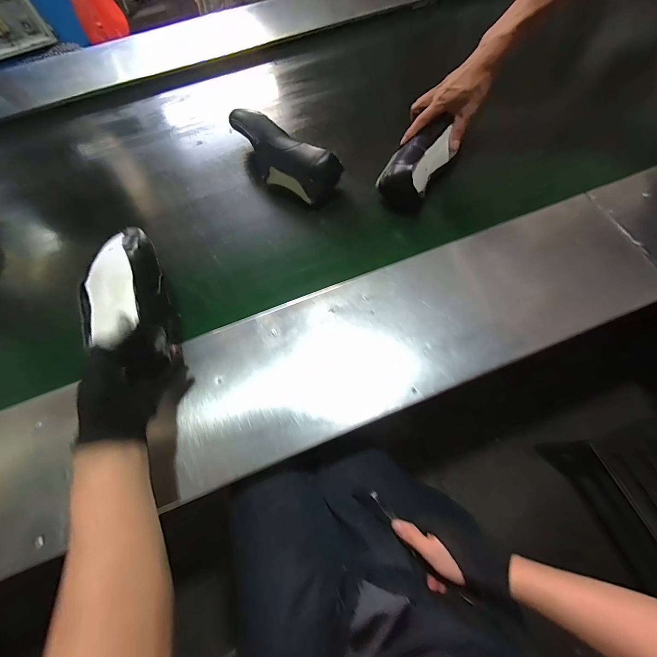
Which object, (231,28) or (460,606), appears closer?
(460,606)

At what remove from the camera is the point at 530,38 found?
147.3 centimetres

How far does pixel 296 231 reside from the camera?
1.993ft

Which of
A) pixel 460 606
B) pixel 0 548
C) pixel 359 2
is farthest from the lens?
pixel 359 2

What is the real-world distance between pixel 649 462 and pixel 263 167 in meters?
1.184

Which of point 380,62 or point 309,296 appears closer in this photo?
point 309,296

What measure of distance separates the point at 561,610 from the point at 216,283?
0.639 m

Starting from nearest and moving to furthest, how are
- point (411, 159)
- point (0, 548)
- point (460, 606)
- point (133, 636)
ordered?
point (133, 636) < point (460, 606) < point (411, 159) < point (0, 548)

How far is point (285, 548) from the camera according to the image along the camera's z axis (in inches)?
16.71

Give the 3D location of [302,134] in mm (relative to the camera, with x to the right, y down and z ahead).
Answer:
(-62, -467, 750)

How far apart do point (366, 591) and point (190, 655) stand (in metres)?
0.217

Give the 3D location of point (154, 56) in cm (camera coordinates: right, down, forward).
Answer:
(-54.9, -85.5, 98.2)

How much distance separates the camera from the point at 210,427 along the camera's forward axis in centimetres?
43.8

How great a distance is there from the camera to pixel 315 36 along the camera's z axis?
1261 mm

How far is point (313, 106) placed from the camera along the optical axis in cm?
77.4

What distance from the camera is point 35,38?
157.5cm

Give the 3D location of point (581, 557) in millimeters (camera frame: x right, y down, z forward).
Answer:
(806, 730, 995)

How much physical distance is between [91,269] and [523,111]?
1.968 metres

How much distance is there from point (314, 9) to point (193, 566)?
1657 millimetres

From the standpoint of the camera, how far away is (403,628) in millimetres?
383

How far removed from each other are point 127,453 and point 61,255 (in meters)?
1.905

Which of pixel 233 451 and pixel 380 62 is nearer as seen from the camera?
pixel 233 451

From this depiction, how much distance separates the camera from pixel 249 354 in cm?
48.4
